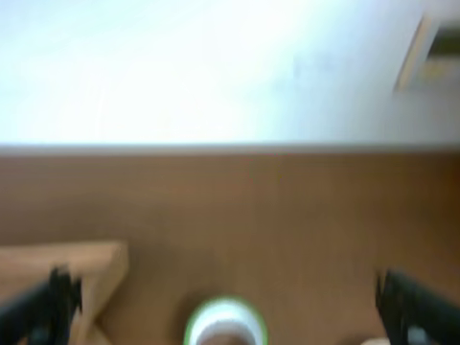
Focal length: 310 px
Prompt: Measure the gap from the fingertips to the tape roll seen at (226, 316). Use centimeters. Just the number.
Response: 31.7

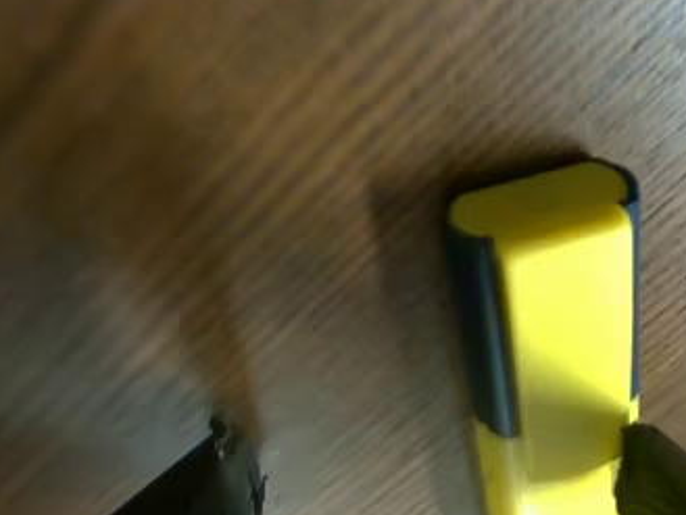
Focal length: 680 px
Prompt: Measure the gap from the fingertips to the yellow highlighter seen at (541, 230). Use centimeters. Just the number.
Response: 4.0

